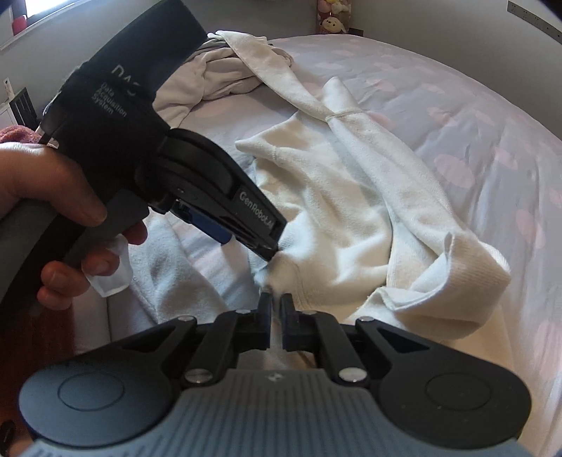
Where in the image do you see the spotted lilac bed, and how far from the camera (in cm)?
(474,133), 38.0 cm

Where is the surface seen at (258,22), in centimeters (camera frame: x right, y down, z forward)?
(-11.9, -148.2, 137.6)

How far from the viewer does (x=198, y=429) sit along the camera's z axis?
0.127 ft

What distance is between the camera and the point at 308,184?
25.8cm

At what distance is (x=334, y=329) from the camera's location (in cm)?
8.4

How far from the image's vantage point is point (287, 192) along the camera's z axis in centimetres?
26.5

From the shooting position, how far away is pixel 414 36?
127.1cm

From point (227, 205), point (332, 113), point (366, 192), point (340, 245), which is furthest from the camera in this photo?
point (332, 113)

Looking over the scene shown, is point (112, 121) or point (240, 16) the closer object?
point (112, 121)

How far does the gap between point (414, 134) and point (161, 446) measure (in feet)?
1.481

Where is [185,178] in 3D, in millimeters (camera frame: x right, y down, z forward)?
(-44, -28, 121)

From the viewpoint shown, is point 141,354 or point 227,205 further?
point 227,205

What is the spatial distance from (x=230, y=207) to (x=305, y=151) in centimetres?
19.2

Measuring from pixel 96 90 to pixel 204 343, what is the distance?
0.119m

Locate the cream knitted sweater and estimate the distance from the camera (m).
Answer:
[351,196], 0.252 m

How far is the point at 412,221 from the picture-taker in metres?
0.180

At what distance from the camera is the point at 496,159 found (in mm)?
332

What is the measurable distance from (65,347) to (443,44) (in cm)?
215.6

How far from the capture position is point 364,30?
1.539m
